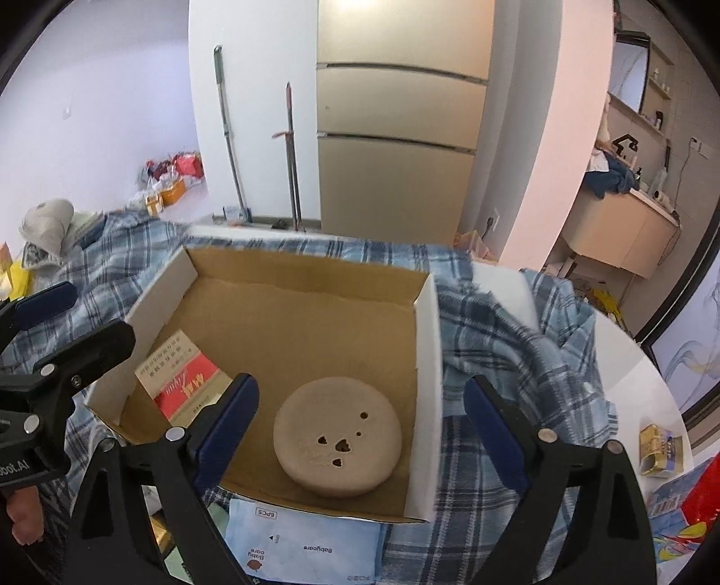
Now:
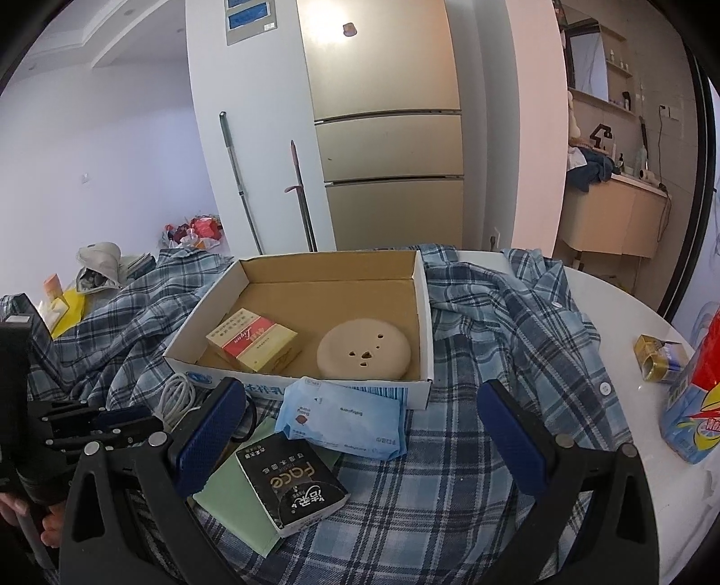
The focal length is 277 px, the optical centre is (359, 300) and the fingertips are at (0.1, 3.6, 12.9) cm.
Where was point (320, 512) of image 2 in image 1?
out of view
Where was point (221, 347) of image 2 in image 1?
[150, 396]
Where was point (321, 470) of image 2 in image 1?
out of view
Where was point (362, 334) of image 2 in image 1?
[339, 409]
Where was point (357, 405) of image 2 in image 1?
[325, 540]
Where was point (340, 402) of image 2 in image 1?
[303, 539]
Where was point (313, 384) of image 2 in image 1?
[266, 516]
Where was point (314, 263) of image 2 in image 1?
[284, 263]
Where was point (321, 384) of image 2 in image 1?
[278, 515]
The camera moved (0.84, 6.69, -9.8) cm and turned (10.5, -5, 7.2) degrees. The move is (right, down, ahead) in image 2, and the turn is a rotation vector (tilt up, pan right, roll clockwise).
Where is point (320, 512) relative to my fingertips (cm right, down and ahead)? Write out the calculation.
Same point in image 1: out of view, so can't triangulate
Estimated depth ≈ 12.1 cm
Right of the camera ≈ -2.2 cm
Down from the camera ≈ 11.9 cm
From the fingertips = (right, down, depth) - fingertips = (-2.2, 11.9, 12.1) - (0.1, 3.6, 12.9) = (-2.3, 8.3, -0.8) cm
Would closing now pinch that exact spot? no
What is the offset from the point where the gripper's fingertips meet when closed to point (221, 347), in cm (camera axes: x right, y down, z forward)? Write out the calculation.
Same point in image 1: (150, 396)
Lens distortion: too large to triangulate
Estimated depth ≈ 24.0 cm
Right of the camera ≈ -13.3 cm
Down from the camera ≈ 4.5 cm
From the fingertips = (right, down, depth) - fingertips = (-13.3, 4.5, 24.0) - (0.1, 3.6, 12.9) = (-13.4, 0.9, 11.1) cm
Would closing now pinch that exact spot? no
